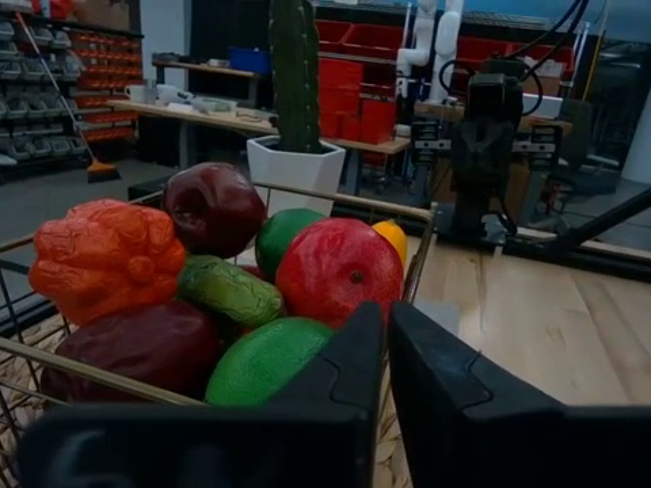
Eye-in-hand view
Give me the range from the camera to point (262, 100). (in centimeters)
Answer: It's about 409.9 centimeters away.
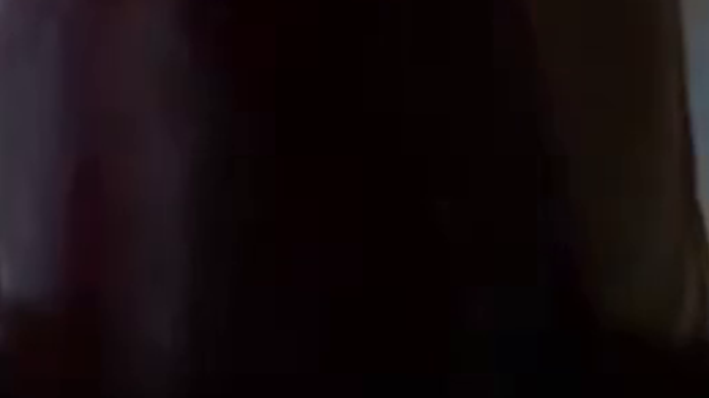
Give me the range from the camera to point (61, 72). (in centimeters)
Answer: It's about 6.0 centimeters away.
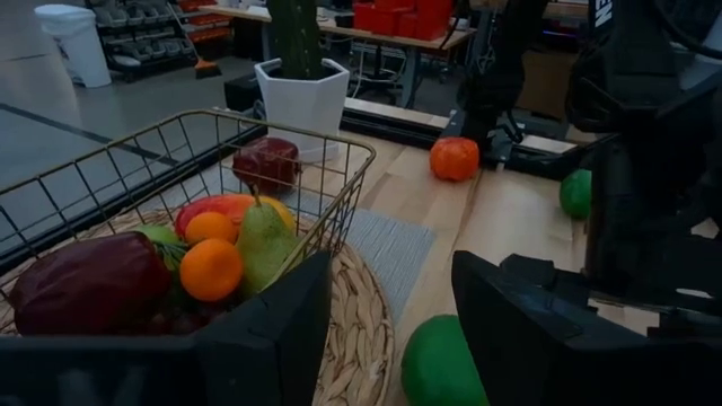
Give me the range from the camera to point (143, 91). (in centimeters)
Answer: It's about 335.7 centimeters away.
